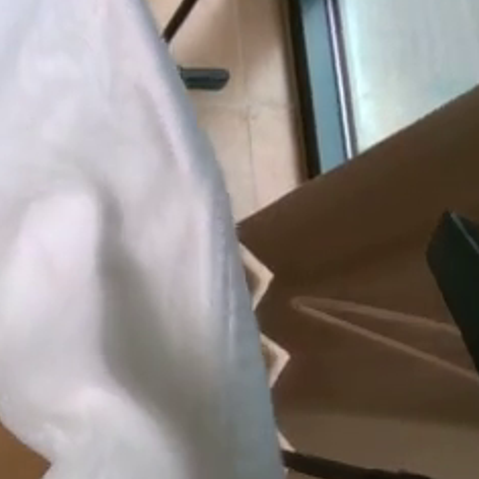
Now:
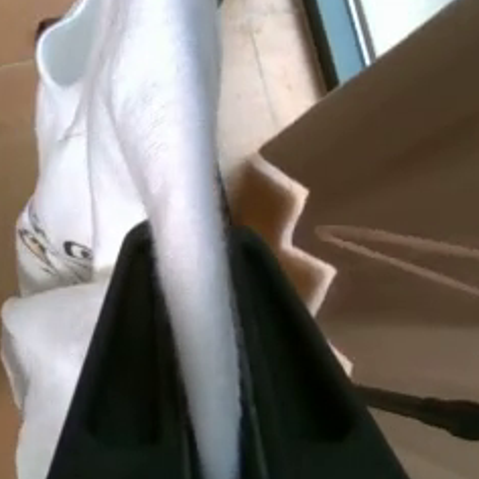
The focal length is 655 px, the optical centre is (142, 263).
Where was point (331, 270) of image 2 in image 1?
[285, 355]
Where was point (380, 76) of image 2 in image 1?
[366, 168]
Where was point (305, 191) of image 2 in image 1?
[270, 275]
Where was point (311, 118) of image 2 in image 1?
[294, 201]
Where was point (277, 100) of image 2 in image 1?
[261, 184]
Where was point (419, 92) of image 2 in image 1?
[400, 189]
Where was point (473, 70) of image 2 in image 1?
[454, 174]
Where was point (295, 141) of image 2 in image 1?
[274, 221]
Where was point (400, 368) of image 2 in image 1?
[343, 457]
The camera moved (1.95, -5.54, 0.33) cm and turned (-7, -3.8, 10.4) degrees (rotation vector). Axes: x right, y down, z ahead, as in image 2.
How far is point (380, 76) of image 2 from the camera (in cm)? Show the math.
In image 1: (366, 168)
Lens distortion: small
Corrected for the turn = (366, 168) rotated by (7, 3.8, -10.4) degrees = (393, 36)
Parallax in y = 36 − 76 = -40 px
Pixels from centre = 36 − 263 = -227 px
Depth = (focal length × move down − pixels from centre × move ahead) / parallax = (655 × (-5.54) − (-227) × 0.33) / (-40) = (-3628.7 − (-74.91)) / (-40) = -3553.79 / (-40) = 88.8 cm
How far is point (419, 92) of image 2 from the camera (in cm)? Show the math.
In image 1: (400, 189)
Lens distortion: small
Corrected for the turn = (400, 189) rotated by (7, 3.8, -10.4) degrees = (433, 51)
Parallax in y = 51 − 92 = -41 px
Pixels from centre = 51 − 263 = -212 px
Depth = (focal length × move down − pixels from centre × move ahead) / parallax = (655 × (-5.54) − (-212) × 0.33) / (-41) = (-3628.7 − (-69.96)) / (-41) = -3558.74 / (-41) = 86.8 cm
